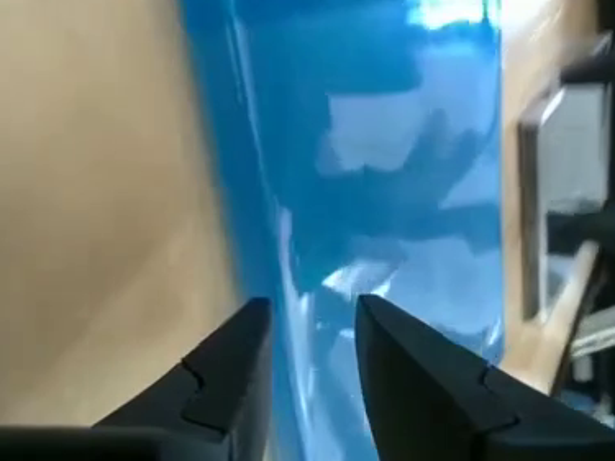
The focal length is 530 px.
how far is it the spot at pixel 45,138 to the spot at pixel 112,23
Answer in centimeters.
2.3
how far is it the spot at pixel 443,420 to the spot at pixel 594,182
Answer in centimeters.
37.6
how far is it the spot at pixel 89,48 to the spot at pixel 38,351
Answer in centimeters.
5.0
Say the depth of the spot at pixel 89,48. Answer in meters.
0.082
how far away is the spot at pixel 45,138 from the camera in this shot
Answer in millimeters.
78
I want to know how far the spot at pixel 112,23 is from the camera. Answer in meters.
0.085
